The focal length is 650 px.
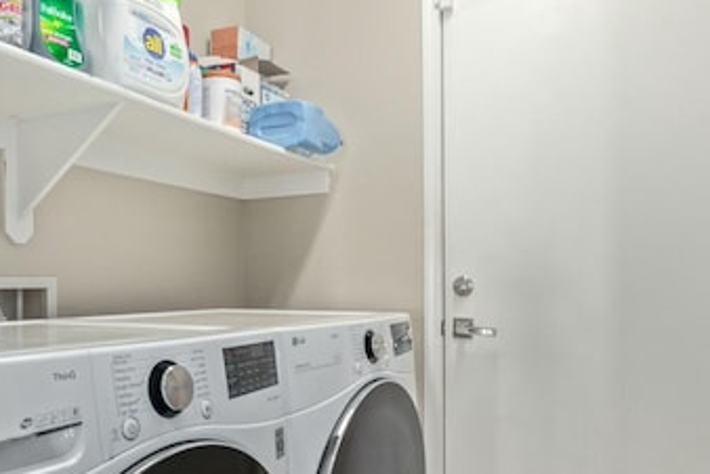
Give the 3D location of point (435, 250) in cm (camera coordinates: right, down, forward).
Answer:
(25, 5, 210)

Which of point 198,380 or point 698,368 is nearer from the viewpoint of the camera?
point 198,380

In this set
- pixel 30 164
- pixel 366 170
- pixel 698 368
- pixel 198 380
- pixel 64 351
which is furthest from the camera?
pixel 366 170

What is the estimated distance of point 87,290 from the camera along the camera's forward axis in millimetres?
1692

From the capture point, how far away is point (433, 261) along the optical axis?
6.90 ft

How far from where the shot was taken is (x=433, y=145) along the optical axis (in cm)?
214

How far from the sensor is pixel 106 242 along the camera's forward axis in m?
1.77

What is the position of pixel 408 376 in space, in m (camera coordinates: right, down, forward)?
(0.13, 0.35, 1.63)

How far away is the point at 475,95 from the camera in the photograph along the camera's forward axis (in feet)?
6.91

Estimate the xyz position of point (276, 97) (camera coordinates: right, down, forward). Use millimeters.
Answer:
(-266, -452, 2169)

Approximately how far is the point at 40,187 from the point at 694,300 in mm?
1704

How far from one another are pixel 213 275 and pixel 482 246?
910mm

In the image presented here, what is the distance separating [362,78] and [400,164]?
0.33 metres

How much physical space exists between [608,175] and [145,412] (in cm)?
156

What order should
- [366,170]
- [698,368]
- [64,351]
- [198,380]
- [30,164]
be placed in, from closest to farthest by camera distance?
[64,351]
[198,380]
[30,164]
[698,368]
[366,170]

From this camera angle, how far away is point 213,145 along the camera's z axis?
6.06ft

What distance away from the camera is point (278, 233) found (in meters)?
2.36

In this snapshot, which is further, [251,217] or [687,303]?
[251,217]

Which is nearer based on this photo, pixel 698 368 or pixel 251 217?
pixel 698 368

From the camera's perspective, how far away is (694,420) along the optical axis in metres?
1.81

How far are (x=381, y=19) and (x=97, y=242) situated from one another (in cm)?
120

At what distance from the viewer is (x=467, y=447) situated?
6.67 feet

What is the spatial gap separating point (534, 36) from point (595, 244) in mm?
646
